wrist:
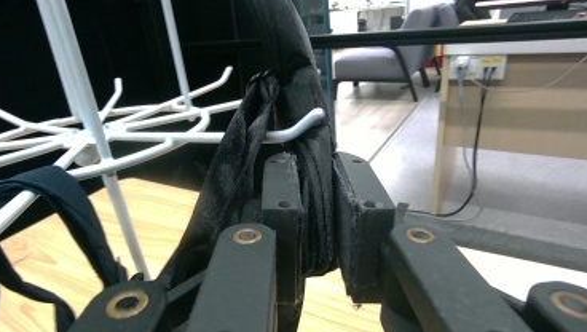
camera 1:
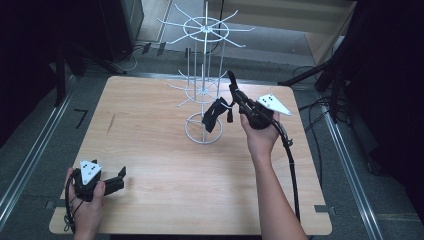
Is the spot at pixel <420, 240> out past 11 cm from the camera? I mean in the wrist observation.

no

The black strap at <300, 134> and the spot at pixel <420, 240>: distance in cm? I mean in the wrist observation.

5.2 cm

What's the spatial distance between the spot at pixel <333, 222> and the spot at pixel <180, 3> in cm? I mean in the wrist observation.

143.7 cm

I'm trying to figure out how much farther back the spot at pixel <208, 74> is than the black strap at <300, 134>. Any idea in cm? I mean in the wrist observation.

128.7 cm

